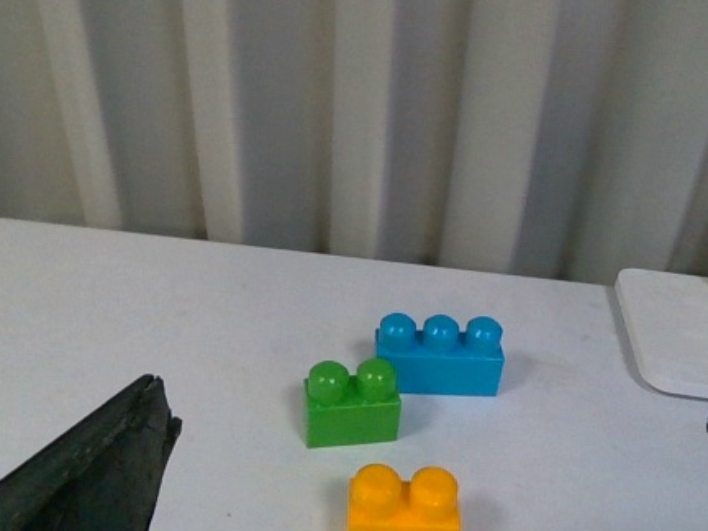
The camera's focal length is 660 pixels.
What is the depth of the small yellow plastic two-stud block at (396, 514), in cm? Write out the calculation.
Real span ≈ 6.2 cm
Opposite edges: (348, 511), (460, 518)
Span in the image = √((460 − 348)² + (518 − 511)²) = 112 px
Distance = focal length × real span ÷ span in the image = 660 × 6.2 ÷ 112 = 36.5 cm
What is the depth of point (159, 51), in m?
0.64
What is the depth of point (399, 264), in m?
0.68
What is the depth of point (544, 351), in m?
0.56
